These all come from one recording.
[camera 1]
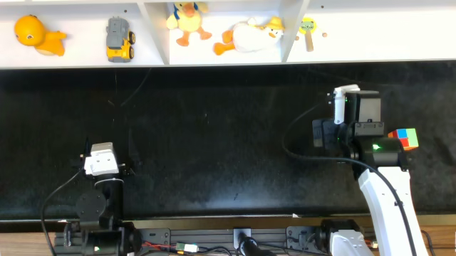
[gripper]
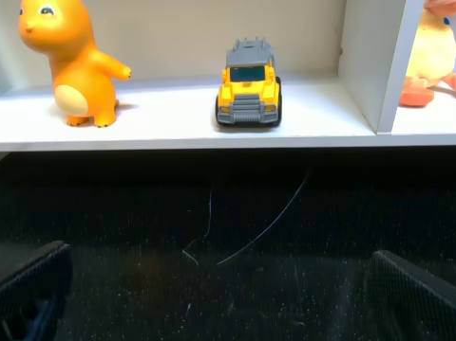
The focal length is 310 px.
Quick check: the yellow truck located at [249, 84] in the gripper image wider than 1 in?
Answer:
yes
